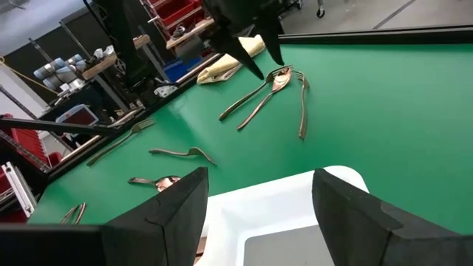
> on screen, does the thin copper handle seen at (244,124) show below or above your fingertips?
above
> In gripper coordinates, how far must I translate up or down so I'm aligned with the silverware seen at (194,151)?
down 112 mm
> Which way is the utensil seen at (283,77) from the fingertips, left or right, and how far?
right 75 mm
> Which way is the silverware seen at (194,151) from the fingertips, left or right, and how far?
left 83 mm
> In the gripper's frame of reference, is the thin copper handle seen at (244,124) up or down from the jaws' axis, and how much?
down 70 mm
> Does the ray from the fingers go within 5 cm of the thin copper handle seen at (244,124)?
no
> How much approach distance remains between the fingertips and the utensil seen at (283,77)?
around 360 mm
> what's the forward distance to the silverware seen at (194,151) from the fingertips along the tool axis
around 270 mm
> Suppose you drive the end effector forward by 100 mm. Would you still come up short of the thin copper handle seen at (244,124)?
yes
